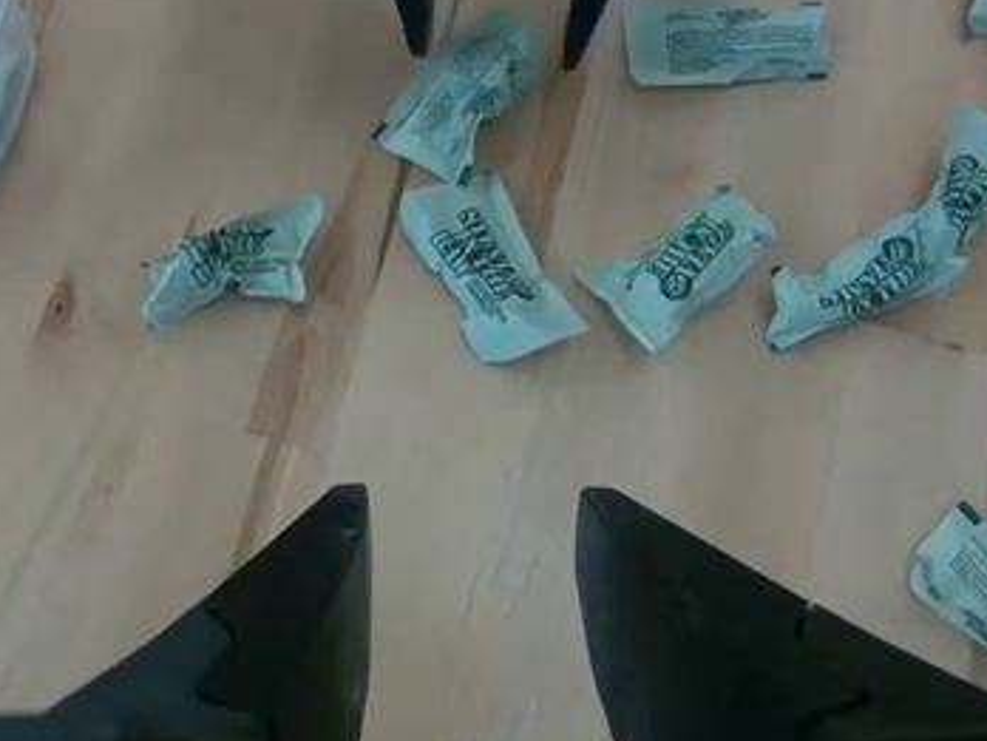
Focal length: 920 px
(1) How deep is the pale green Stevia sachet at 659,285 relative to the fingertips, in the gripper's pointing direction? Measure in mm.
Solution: 145
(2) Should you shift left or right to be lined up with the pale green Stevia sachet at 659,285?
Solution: right
